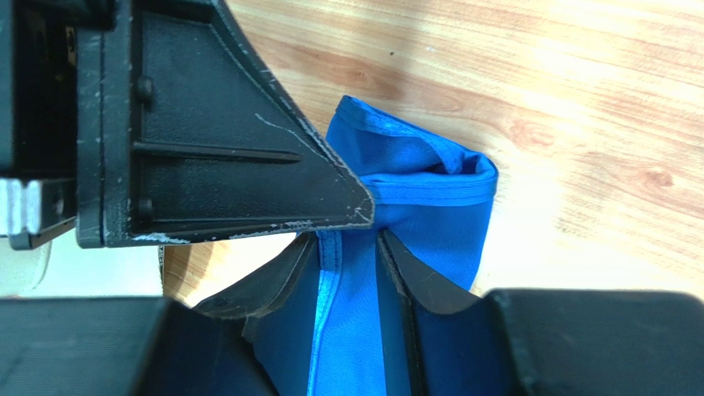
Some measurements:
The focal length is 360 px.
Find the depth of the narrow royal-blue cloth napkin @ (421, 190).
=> 138 mm
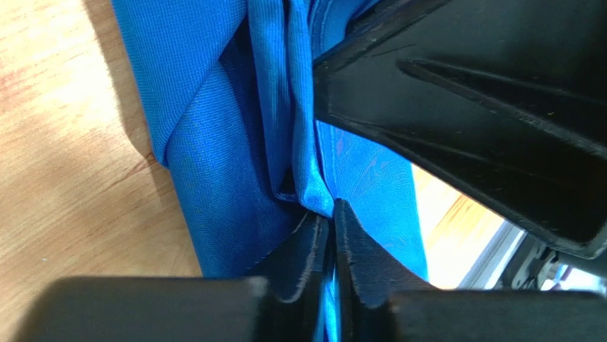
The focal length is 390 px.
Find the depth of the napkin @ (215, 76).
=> 107 mm
